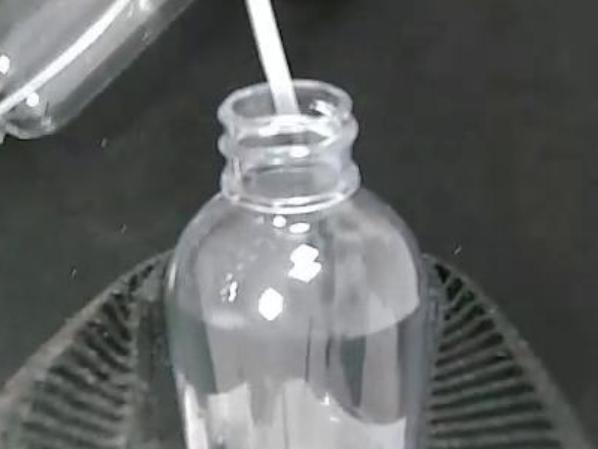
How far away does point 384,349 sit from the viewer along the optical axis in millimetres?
113

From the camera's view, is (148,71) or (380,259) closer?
(380,259)

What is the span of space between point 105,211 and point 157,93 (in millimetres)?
50

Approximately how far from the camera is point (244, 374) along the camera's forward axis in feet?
0.372

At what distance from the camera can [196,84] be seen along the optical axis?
0.869ft

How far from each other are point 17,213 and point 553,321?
0.227m

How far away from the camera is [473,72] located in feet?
0.971

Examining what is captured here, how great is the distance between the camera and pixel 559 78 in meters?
0.307

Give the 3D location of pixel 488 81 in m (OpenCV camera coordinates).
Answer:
(0.083, -0.063, 0.298)

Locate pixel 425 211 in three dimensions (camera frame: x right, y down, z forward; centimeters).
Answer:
(5.4, -0.5, 29.0)

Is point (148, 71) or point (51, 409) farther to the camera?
point (148, 71)

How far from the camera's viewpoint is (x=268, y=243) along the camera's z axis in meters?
0.112

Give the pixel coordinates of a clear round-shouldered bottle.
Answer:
[298, 355]

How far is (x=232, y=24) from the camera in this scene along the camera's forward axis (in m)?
0.268

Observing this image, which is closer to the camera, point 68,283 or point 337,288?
point 337,288

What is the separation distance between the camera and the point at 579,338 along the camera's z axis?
1.010 ft

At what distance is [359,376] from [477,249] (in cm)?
19.5

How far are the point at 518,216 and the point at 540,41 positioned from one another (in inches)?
3.15
